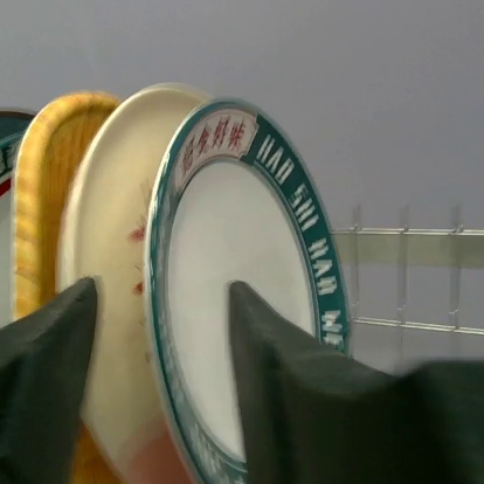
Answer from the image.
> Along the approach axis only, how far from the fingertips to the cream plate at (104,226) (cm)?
3
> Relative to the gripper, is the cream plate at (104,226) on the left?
yes
